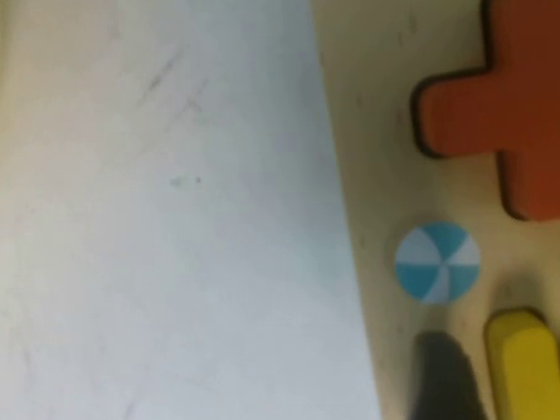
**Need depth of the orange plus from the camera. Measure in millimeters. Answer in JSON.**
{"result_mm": 107}

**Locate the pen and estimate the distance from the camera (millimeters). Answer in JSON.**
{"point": null, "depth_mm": null}

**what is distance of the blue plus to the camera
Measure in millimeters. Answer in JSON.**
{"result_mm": null}

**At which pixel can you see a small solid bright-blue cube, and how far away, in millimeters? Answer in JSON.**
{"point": null, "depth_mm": null}

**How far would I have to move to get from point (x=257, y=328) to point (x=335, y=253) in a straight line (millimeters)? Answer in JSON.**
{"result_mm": 18}

